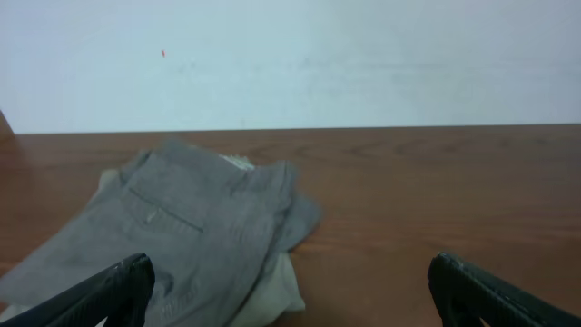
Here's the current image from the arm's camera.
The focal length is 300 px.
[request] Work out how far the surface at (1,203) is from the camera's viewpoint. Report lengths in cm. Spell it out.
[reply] Forty-five centimetres
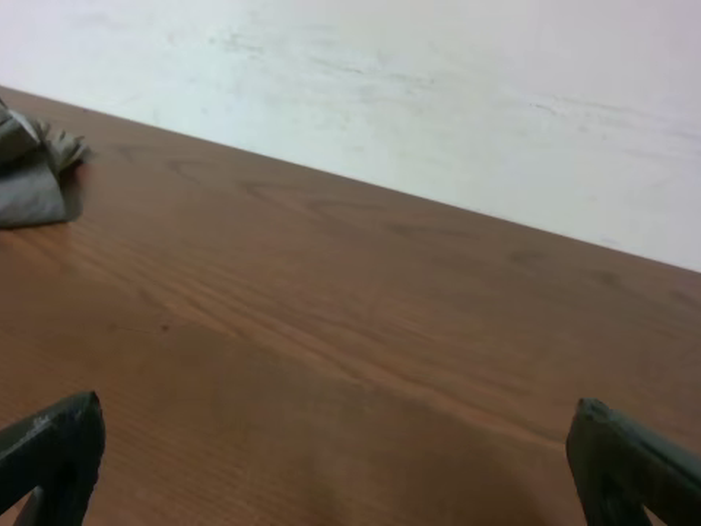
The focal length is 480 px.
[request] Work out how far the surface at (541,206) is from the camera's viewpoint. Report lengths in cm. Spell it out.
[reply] Fifty-eight centimetres
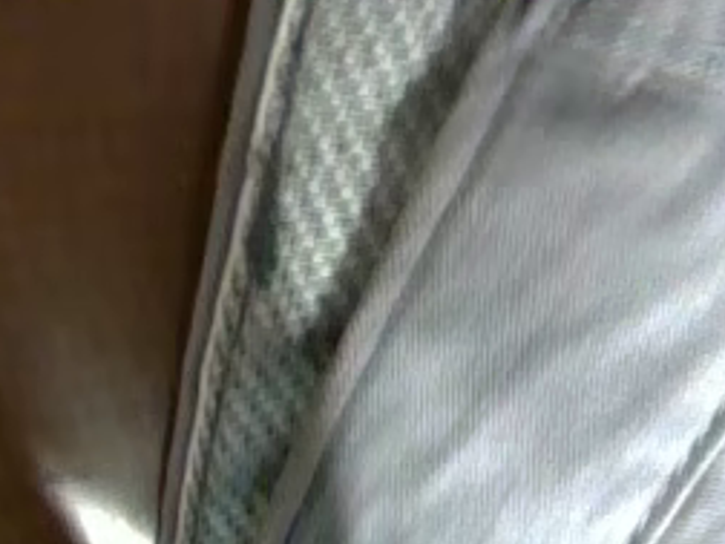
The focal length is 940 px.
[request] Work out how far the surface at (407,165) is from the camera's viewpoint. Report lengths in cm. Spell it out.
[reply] Eight centimetres
